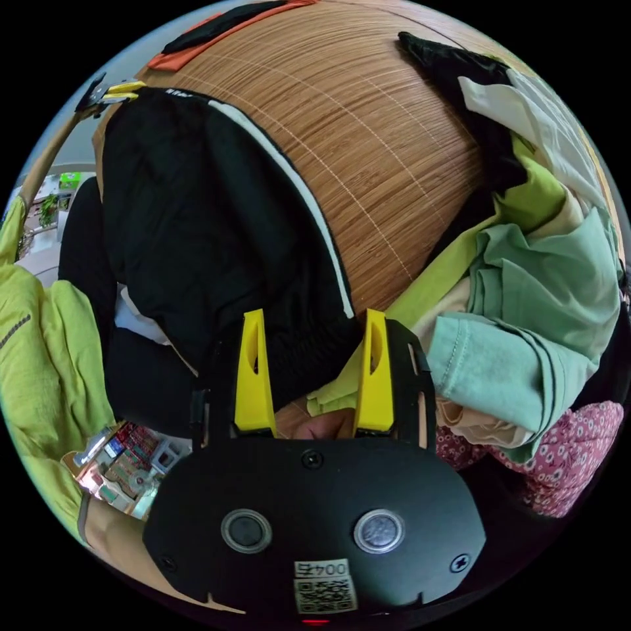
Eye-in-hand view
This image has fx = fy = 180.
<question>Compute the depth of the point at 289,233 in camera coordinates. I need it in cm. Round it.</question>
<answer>14 centimeters.</answer>
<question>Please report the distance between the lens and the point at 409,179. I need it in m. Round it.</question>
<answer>0.14 meters.</answer>
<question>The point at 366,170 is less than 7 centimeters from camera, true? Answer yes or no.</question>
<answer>No.</answer>
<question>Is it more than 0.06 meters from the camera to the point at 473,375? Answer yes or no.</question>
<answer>Yes.</answer>
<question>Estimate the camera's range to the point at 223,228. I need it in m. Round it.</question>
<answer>0.16 meters.</answer>
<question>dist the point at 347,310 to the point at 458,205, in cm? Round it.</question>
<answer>17 centimeters.</answer>
